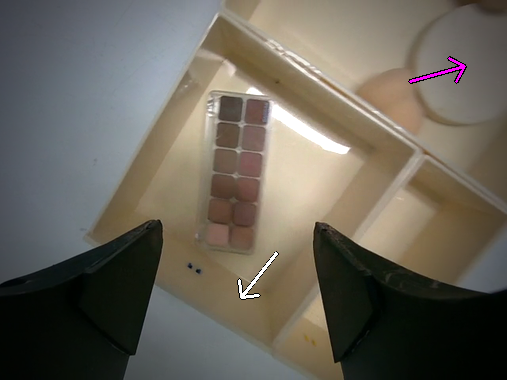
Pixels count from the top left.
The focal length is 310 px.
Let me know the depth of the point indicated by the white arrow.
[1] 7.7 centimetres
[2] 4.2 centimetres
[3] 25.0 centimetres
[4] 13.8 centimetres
3

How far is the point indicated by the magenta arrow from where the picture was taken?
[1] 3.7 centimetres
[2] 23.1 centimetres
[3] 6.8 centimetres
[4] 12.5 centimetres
2

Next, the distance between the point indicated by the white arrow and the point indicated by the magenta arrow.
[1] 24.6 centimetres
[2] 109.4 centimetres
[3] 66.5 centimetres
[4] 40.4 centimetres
1

